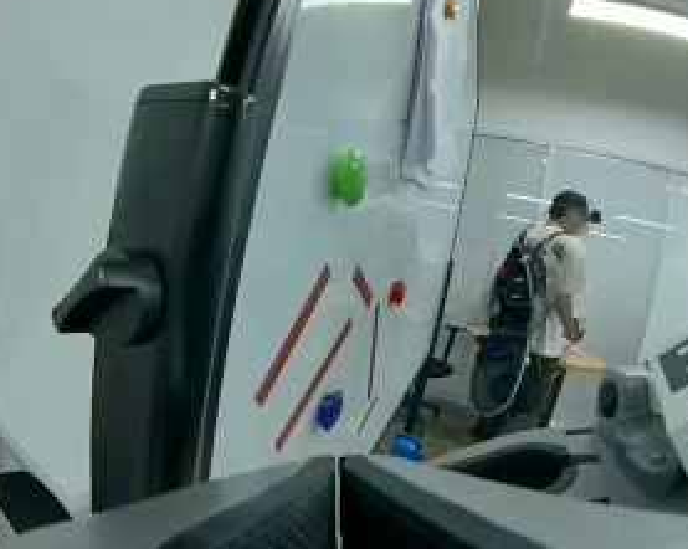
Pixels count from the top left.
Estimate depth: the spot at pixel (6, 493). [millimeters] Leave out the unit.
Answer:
430
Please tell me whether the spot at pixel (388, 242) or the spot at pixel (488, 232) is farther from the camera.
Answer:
spot at pixel (488, 232)
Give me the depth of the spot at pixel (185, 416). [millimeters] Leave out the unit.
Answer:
95
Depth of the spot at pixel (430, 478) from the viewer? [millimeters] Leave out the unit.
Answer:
90
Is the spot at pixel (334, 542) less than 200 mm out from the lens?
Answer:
yes
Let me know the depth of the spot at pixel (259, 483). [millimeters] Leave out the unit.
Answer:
87
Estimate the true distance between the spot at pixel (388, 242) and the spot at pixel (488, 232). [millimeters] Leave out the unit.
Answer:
2913
